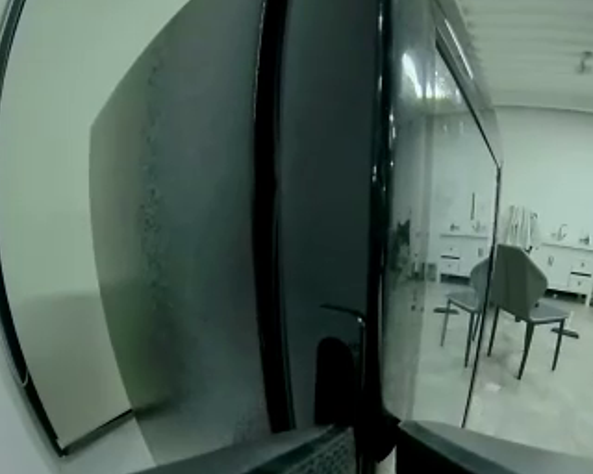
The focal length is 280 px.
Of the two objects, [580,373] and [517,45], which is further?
[517,45]

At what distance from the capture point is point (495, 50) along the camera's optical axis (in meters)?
2.491

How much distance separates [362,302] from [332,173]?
4.6 cm

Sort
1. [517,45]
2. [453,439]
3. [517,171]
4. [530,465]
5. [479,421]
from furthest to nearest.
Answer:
[517,171] > [517,45] > [479,421] > [453,439] > [530,465]

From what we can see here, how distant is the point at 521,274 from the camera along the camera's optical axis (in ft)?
4.024

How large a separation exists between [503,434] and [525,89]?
4.437 metres

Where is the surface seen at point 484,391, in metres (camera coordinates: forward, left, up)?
(1.208, -1.062, -0.894)

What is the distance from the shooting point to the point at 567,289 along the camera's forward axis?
8.639 feet

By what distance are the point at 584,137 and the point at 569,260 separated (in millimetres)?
1845

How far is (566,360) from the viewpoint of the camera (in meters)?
1.354

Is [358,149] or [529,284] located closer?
[358,149]

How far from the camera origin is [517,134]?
3.184 m

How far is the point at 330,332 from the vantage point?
0.316 feet

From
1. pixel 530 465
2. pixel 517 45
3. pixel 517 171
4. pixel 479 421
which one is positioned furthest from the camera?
pixel 517 171

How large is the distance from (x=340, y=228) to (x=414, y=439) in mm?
79

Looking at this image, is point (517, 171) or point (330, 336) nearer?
point (330, 336)

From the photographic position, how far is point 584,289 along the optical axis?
2490 millimetres

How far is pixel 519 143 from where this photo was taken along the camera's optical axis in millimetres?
3170

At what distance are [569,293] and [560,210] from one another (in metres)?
1.240

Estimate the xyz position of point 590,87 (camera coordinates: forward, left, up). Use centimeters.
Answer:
(227.6, -362.6, 226.4)

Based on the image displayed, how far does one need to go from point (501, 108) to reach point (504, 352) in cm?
362.8

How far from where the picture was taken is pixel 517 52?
7.722 ft

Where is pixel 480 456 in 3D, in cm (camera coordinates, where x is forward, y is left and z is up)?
(5.1, -4.8, -6.1)
